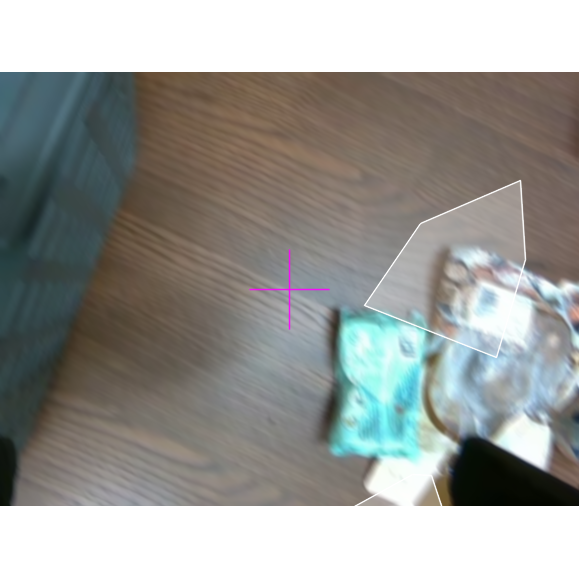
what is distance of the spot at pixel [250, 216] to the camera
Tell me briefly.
I'd estimate 41.0 cm.
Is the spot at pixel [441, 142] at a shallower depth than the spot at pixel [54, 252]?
No.
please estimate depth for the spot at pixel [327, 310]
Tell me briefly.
Roughly 42.0 cm.
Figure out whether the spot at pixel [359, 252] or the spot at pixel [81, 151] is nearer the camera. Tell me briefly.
The spot at pixel [81, 151] is the nearer one.
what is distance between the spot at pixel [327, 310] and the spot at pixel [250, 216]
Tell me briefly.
roughly 10.6 cm
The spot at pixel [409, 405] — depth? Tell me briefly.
It's roughly 40.6 cm from the lens.
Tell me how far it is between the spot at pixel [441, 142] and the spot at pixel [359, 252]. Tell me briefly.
Roughly 12.5 cm in a straight line.
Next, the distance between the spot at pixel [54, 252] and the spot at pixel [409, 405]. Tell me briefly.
Roughly 30.5 cm.
